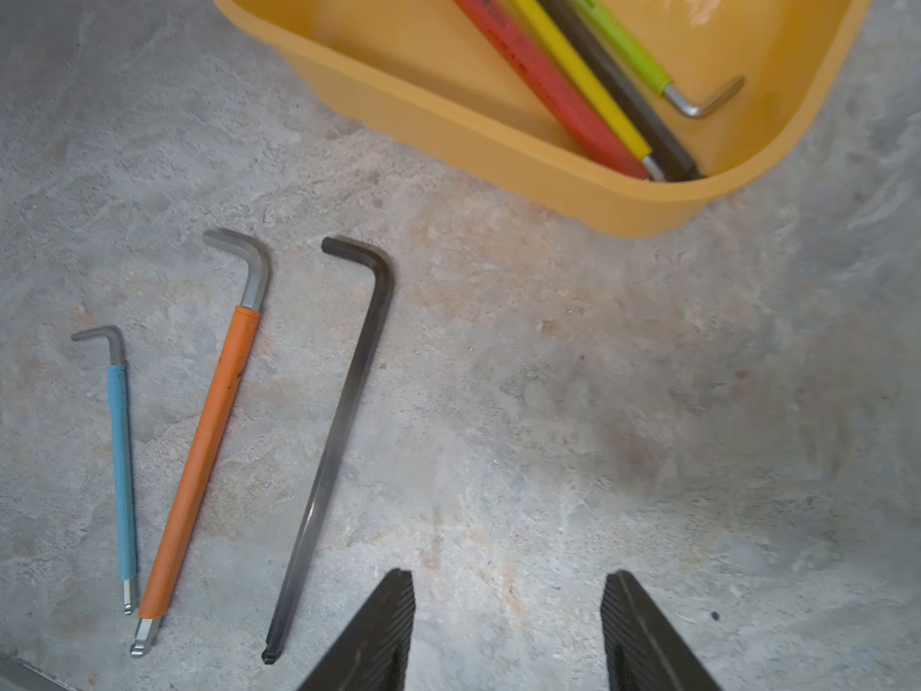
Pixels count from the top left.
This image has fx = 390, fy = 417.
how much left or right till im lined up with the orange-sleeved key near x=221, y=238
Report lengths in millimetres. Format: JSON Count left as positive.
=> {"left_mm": 163}
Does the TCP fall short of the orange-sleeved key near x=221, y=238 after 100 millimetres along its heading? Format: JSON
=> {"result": true}
